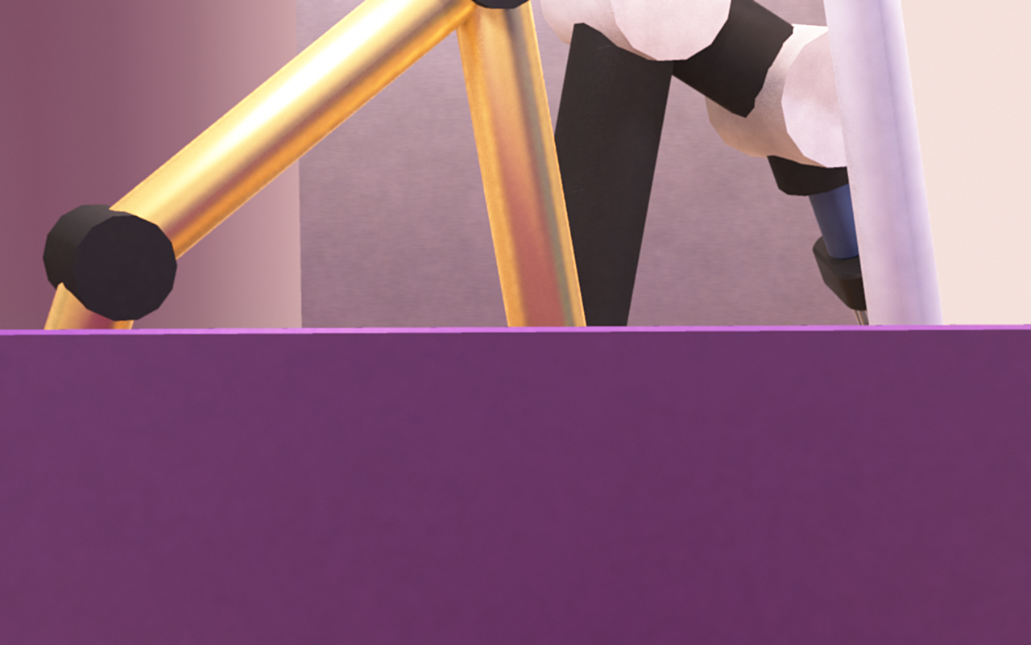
I'd like the distance from the camera to the point at 485,230. I need it in metres. Leave out the unit.
3.54

how far between the point at 369,459 and the point at 489,276
I need it in metres. Leave out the unit.
1.69

Which one is closer up, the point at 489,276 or the point at 42,447?
point at 42,447

How far does the point at 544,281 lie from the point of view of this shot, in metres? Leave out the unit.
2.24

Need to know the nearer one: the point at 418,2 or the point at 249,617.
point at 249,617

